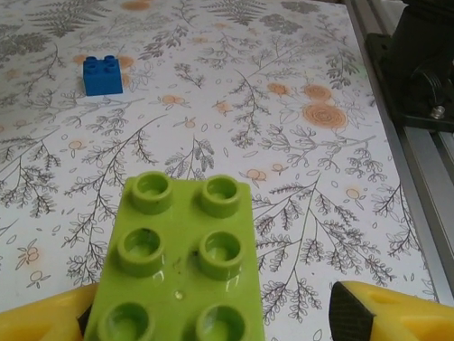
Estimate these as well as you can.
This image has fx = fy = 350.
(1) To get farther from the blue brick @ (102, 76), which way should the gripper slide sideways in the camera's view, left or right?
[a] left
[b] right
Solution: b
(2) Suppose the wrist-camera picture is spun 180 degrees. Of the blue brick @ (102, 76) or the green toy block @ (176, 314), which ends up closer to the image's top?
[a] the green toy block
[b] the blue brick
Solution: a
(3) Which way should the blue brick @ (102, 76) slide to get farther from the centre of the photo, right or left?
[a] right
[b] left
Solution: b
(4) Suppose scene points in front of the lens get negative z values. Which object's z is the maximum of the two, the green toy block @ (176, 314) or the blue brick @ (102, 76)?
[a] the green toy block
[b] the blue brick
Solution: a
